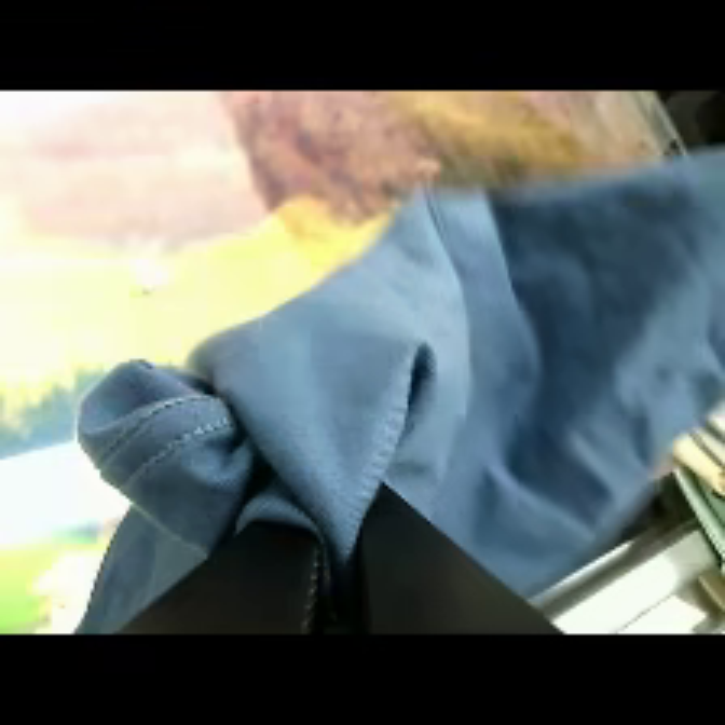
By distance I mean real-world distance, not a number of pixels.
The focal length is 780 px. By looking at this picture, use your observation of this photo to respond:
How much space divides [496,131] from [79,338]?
1.934ft

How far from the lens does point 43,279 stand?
61.7 centimetres

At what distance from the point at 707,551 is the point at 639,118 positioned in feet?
2.087

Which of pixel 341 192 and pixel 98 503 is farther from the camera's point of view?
pixel 341 192

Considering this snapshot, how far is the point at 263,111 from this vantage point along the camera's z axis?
784 mm

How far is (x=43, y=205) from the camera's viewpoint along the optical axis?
0.639m

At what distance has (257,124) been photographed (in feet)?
2.538

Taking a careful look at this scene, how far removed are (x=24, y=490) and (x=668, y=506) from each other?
0.673m

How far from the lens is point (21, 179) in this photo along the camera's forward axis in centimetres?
63.7

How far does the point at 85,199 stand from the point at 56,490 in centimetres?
25.3

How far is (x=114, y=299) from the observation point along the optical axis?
64.0 cm

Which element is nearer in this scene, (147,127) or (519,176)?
(147,127)

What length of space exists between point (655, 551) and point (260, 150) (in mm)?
582

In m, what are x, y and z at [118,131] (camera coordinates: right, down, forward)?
(-0.197, -0.220, 0.697)

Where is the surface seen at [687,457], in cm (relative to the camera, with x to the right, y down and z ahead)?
(39.2, 9.3, 86.8)

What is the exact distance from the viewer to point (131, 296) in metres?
0.647

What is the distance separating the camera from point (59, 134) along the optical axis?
2.192ft

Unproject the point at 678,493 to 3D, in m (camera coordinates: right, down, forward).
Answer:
(0.383, 0.133, 0.874)

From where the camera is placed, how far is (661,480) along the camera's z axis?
34.83 inches

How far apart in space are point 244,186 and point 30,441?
0.319m

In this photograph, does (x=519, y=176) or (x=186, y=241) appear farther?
(x=519, y=176)
